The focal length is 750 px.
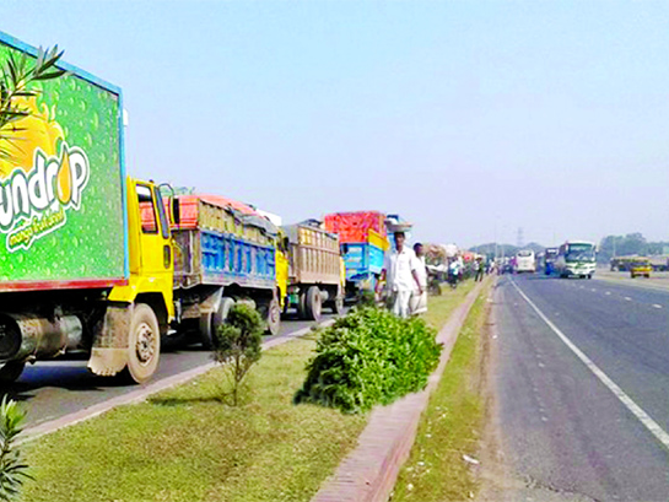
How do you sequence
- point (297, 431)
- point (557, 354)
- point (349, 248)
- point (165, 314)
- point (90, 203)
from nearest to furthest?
point (297, 431) → point (90, 203) → point (165, 314) → point (557, 354) → point (349, 248)

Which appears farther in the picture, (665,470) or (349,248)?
(349,248)

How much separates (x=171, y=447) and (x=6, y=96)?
4238mm

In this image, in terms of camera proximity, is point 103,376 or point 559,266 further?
point 559,266

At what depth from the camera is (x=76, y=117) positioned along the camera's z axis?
773 cm

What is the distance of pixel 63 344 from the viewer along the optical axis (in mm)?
8115

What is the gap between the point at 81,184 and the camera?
7.88 m

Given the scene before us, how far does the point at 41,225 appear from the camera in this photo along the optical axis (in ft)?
23.1

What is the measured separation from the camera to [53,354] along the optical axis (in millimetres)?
8108

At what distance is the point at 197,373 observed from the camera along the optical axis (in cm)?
959

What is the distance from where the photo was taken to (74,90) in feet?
25.1

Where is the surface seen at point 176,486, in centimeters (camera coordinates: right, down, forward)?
(-100, 149, 465)

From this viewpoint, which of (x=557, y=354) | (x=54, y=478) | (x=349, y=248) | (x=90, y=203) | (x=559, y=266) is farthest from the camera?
(x=559, y=266)

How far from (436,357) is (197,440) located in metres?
5.71

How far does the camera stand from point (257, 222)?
15235 mm

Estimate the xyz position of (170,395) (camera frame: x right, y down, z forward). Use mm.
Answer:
(-1729, 1524, 7757)

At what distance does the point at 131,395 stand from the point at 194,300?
4415 millimetres

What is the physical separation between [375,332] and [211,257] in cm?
464

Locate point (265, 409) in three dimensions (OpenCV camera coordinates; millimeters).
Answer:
(-646, 1487, 6981)

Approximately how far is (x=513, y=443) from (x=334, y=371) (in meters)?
1.85

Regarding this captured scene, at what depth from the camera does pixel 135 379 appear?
913cm

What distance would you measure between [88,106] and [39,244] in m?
1.85
